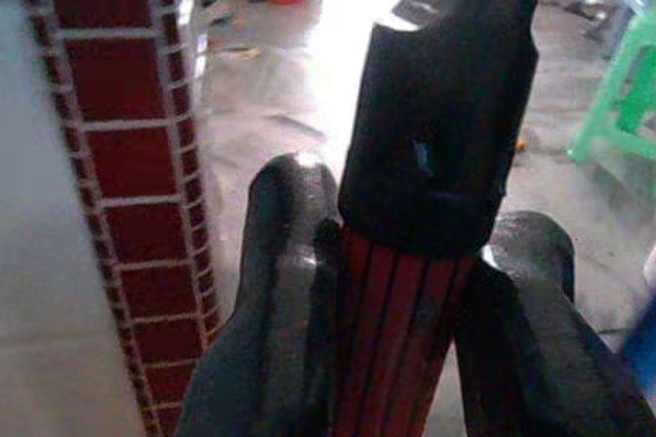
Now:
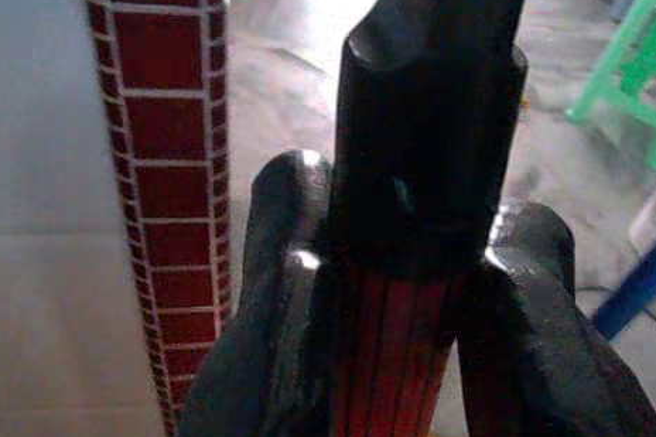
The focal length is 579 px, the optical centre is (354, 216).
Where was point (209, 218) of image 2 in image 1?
[198, 313]
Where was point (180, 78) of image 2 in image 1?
[154, 183]
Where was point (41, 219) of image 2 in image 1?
[31, 327]
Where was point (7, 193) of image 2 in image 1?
out of view
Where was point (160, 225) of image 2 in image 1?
[150, 323]
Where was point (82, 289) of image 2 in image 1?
[78, 391]
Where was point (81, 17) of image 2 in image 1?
[54, 135]
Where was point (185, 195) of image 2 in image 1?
[171, 293]
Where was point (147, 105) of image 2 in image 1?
[125, 211]
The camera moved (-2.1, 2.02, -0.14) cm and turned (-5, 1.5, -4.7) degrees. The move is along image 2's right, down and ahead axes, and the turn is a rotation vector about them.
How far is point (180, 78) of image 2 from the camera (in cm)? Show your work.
In image 1: (154, 183)
Lens distortion: small
With the camera's turn undone = (154, 183) rotated by (5, -1.5, 4.7) degrees = (140, 114)
Shift in x = 140 − 180 = -40 px
Pixels from centre = 140 − 354 = -214 px
Depth = (focal length × move right − pixels from centre × move ahead) ÷ shift = (579 × (-2.1) − (-214) × (-0.14)) ÷ (-40) = (-1215.9 − 29.96) ÷ (-40) = -1245.86 ÷ (-40) = 31.1 cm
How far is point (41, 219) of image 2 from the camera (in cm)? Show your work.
In image 1: (31, 327)
Lens distortion: small
With the camera's turn undone = (31, 327) rotated by (5, -1.5, 4.7) degrees = (8, 249)
Shift in x = 8 − 41 = -33 px
Pixels from centre = 8 − 354 = -346 px
Depth = (focal length × move right − pixels from centre × move ahead) ÷ shift = (579 × (-2.1) − (-346) × (-0.14)) ÷ (-33) = (-1215.9 − 48.44) ÷ (-33) = -1264.34 ÷ (-33) = 38.3 cm
